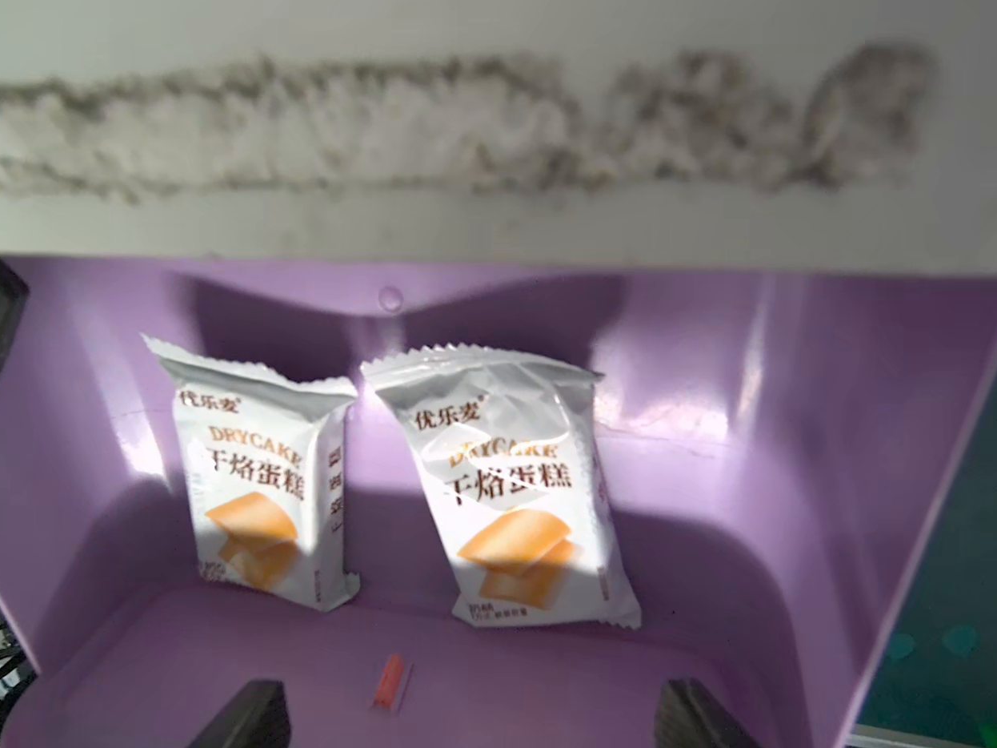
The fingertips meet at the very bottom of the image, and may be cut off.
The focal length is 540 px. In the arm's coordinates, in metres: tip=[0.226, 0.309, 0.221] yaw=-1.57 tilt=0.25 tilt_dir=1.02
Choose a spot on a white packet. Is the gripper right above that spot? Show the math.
White packet: at (493, 410)
Going straight down, the gripper lands at: (498, 532)
Gap right in the image ≈ -0.002 m
Gap up in the image ≈ 0.034 m
Image right, in the arm's axes = (cos(yaw), sin(yaw)) = (cos(-1.57), sin(-1.57)) = (0.001, -1.000)
Image up, in the arm's axes = (-sin(yaw), cos(yaw)) = (1.000, 0.001)
Move = gap right × image right + gap up × image up = -0.002 × (0.001, -1.000) + 0.034 × (1.000, 0.001) = (0.034, 0.002) m
Goal = tip + move = (0.226, 0.309) + (0.034, 0.002) = (0.260, 0.311) m
Distance to move = √(0.034² + 0.002²) = 0.034 m
Lined up (within 0.02 m)? 0.034 ≥ 0.02, so no
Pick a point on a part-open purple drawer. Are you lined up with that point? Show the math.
Part-open purple drawer: at (781, 430)
Going straight down, the gripper lands at: (498, 532)
Gap right in the image ≈ 0.071 m
Gap up in the image ≈ 0.031 m
Image right, in the arm's axes = (cos(yaw), sin(yaw)) = (cos(-1.57), sin(-1.57)) = (0.001, -1.000)
Image up, in the arm's axes = (-sin(yaw), cos(yaw)) = (1.000, 0.001)
Move = gap right × image right + gap up × image up = 0.071 × (0.001, -1.000) + 0.031 × (1.000, 0.001) = (0.031, -0.071) m
Goal = tip + move = (0.226, 0.309) + (0.031, -0.071) = (0.257, 0.238) m
Distance to move = √(0.031² + (-0.071)²) = 0.077 m
Lined up (within 0.02 m)? 0.077 ≥ 0.02, so no
